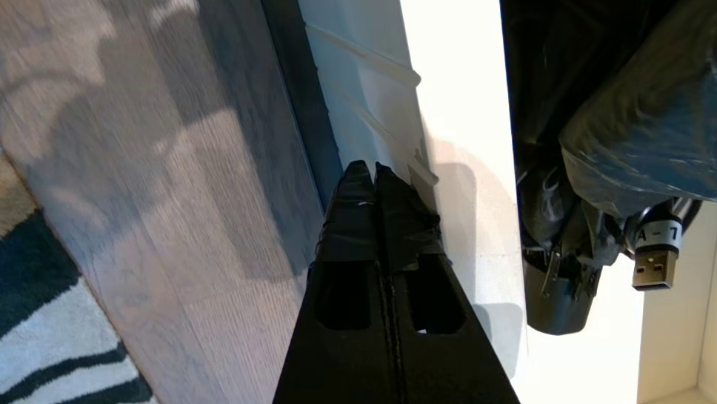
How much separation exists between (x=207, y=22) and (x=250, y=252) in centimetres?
25.8

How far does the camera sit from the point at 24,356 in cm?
52.8

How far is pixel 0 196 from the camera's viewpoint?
45.8 cm

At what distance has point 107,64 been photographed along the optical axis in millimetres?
444

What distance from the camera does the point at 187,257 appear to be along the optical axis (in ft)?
1.776

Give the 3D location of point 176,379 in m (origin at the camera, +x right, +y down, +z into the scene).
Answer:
(-0.237, 0.231, 0.601)

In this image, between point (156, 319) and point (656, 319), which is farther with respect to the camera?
point (156, 319)

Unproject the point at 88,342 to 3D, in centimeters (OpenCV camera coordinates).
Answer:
(-32.3, 16.8, 54.4)

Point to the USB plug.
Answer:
(656, 250)

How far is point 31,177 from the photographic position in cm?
46.0

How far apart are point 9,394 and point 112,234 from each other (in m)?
0.251

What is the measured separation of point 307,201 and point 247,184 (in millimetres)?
71

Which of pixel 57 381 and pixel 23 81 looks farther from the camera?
pixel 57 381

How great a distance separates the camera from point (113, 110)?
18.14 inches

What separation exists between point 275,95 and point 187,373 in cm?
37.5

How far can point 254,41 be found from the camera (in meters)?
0.472

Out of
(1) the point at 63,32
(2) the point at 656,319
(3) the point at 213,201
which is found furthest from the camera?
(3) the point at 213,201

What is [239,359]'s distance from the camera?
2.023 ft
